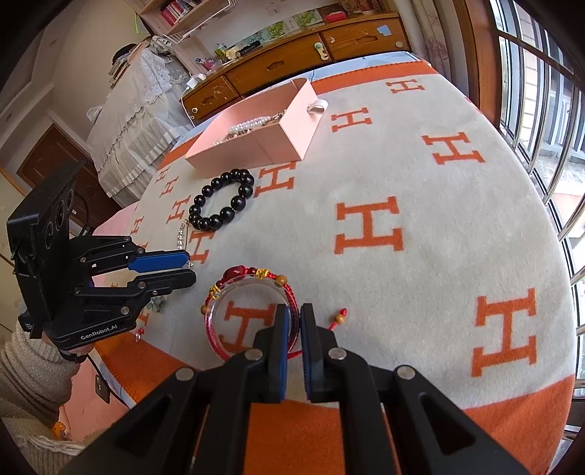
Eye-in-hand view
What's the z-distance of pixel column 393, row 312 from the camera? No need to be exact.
about 11 cm
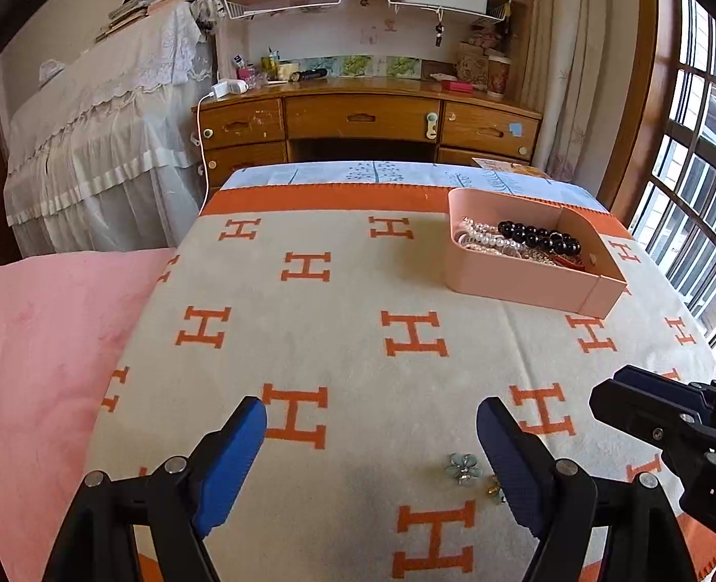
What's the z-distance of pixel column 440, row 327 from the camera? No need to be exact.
about 24 cm
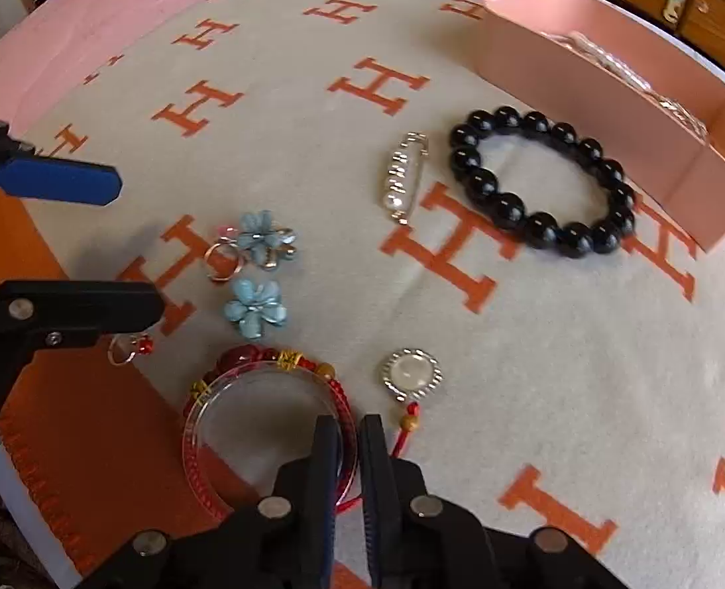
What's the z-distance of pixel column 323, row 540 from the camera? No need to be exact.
about 7 cm
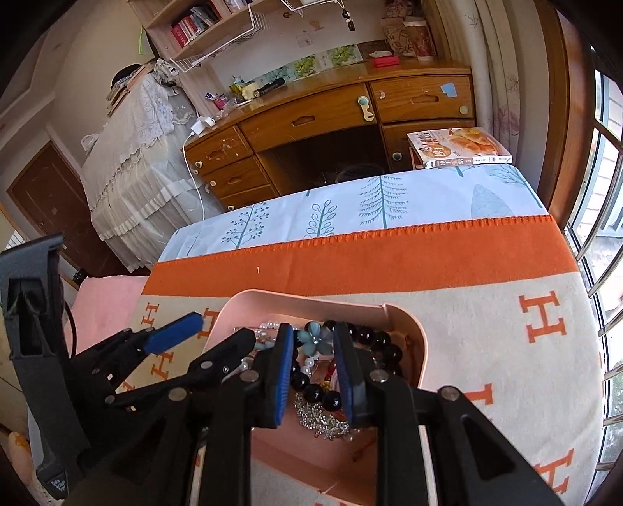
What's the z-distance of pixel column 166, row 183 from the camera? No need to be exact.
about 96 cm
